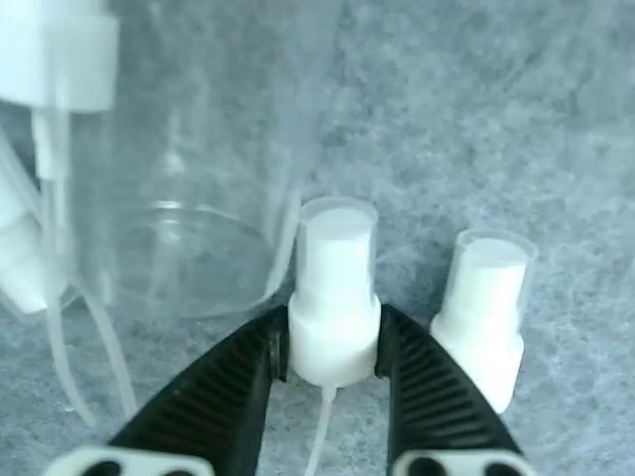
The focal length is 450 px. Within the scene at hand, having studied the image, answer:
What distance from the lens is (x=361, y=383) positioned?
0.135 metres

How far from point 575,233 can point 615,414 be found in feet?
0.216

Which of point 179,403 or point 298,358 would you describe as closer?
point 179,403

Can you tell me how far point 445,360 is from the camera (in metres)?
0.099

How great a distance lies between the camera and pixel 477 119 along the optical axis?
0.096 m

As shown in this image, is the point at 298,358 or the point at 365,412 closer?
the point at 298,358

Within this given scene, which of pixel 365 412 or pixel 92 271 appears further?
pixel 365 412

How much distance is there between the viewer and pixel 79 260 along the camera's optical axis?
0.388 feet

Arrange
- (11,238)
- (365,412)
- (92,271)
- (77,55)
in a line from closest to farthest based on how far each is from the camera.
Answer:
1. (77,55)
2. (11,238)
3. (92,271)
4. (365,412)

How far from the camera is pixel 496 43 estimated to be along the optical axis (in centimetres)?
8.8

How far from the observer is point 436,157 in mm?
100

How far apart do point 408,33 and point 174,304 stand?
0.091 meters

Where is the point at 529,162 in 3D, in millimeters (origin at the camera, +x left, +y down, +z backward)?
(-44, -17, -99)

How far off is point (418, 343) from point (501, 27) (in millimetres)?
69

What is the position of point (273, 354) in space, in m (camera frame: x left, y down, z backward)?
(0.013, 0.028, -0.108)

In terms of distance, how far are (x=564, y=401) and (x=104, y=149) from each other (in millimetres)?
142

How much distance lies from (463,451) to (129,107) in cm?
9.6

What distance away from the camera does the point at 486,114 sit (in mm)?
95

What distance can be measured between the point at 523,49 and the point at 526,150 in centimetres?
2.1

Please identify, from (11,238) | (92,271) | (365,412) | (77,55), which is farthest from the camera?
(365,412)

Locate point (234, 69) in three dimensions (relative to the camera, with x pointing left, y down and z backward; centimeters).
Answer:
(2.0, -3.5, -9.4)

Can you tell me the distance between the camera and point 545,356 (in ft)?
0.410

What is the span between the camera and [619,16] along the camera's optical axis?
85mm
